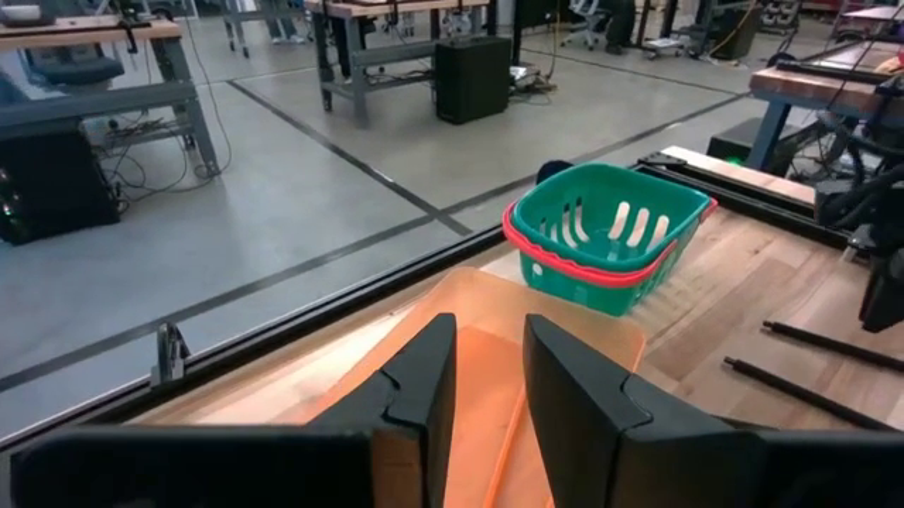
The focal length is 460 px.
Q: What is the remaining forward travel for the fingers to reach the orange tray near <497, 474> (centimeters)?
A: about 16.9 cm
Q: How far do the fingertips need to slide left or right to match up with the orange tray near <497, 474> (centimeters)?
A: 2.1 cm right
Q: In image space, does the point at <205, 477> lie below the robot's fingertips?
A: yes
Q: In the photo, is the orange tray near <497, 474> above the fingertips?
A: no
